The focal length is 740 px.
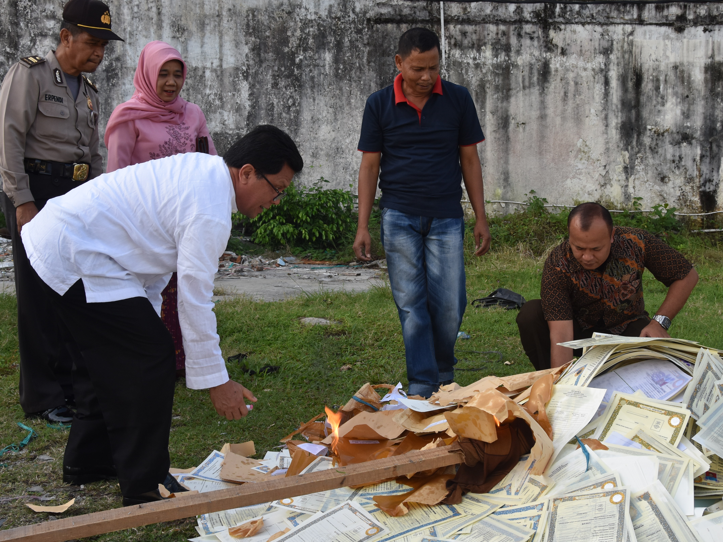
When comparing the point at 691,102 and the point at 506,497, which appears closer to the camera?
the point at 506,497

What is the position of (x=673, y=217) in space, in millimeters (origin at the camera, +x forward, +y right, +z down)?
(9395, 4028, -693)

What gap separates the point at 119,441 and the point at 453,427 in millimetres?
1132

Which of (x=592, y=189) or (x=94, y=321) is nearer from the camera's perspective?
(x=94, y=321)

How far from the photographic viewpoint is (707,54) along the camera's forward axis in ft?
31.2

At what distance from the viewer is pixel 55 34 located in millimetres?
9242

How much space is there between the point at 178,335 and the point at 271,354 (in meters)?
0.86

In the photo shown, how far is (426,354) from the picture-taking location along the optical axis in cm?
373

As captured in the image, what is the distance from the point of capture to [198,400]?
3.93 m

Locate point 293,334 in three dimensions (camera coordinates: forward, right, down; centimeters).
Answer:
(508, -46, 43)

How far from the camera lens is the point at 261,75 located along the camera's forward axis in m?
9.52

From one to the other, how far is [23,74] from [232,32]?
20.6 ft

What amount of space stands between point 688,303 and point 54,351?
480cm

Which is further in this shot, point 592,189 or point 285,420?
point 592,189

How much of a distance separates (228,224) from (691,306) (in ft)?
15.6

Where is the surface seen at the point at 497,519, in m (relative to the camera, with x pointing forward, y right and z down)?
(2.23, 0.41, 0.75)

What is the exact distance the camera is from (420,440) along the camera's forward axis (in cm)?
264

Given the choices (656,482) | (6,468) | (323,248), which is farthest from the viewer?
(323,248)

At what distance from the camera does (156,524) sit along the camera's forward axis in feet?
8.74

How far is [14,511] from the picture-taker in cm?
275

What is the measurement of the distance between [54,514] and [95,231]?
1.06 meters

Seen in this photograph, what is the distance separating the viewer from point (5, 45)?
927 cm

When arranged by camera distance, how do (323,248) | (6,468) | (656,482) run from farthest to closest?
(323,248), (6,468), (656,482)
